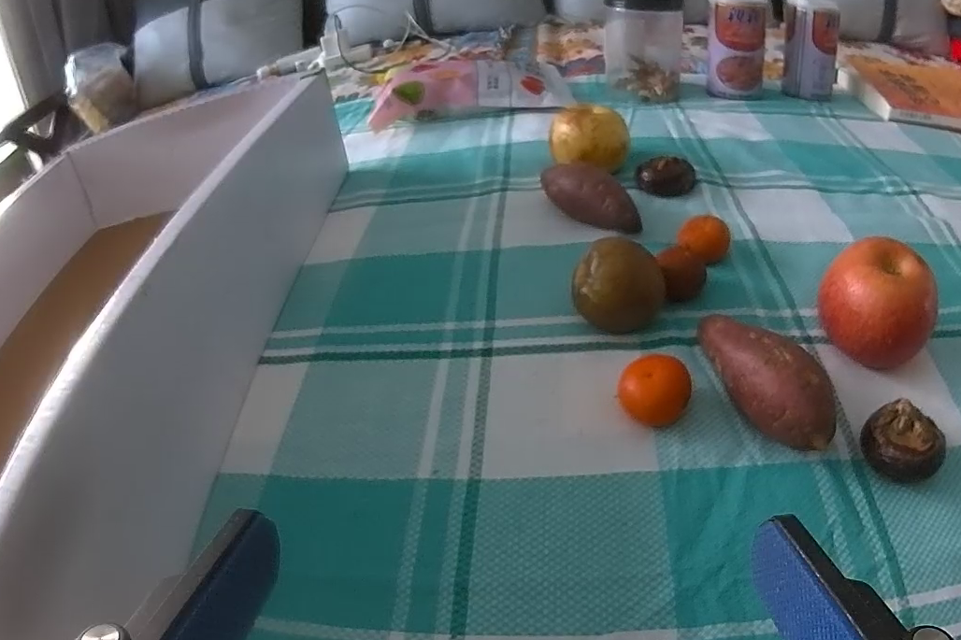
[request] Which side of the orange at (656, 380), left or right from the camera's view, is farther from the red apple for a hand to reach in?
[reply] Left
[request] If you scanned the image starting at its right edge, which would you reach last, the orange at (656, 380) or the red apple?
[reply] The orange
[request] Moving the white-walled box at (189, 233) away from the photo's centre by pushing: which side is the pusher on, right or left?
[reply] Right
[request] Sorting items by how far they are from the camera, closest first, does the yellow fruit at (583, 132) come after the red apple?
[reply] Yes
